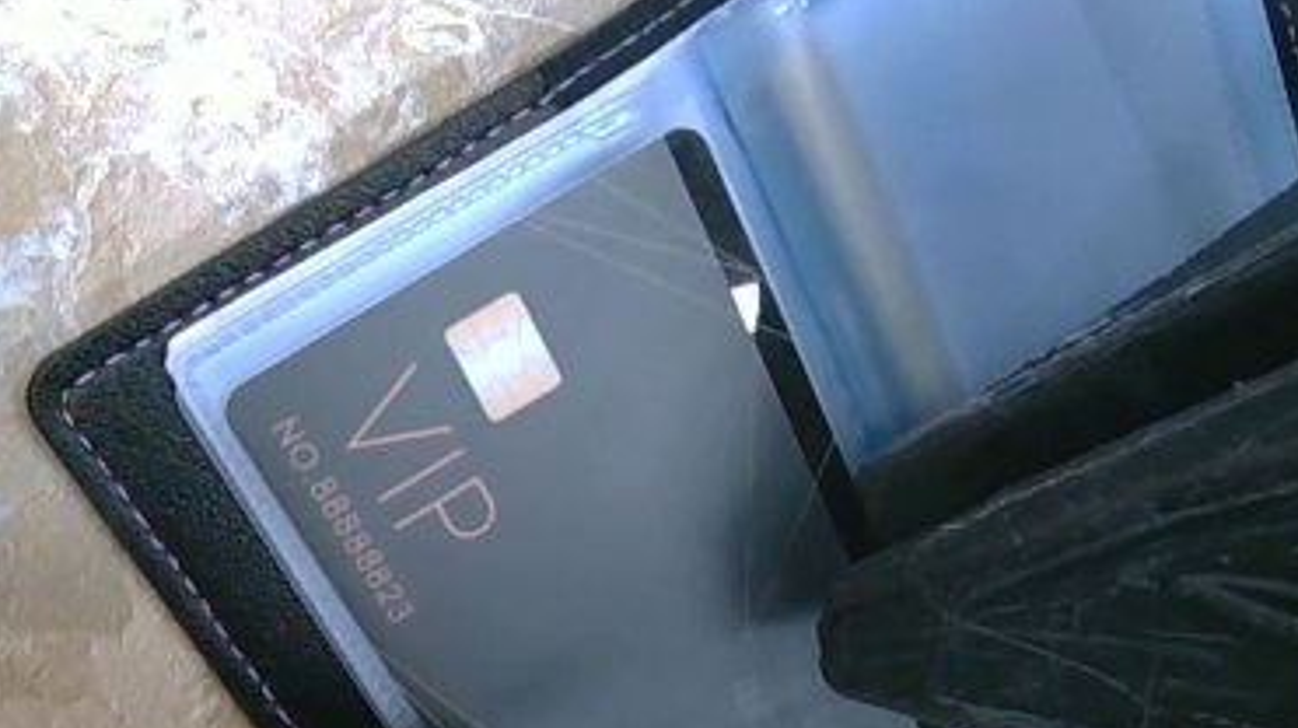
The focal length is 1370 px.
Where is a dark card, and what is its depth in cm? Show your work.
Pixel: (537, 463)
Edges: (416, 699), (829, 455)
Size in the image = √((829 - 416)² + (699 - 455)²) = 480 px
Actual size ≈ 5.5 cm
Distance from the camera = focal length × actual size / size in the image = 1370 × 5.5 / 480 = 15.7 cm
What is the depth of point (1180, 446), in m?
0.11
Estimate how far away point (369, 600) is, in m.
0.14
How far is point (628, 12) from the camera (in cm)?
14.3
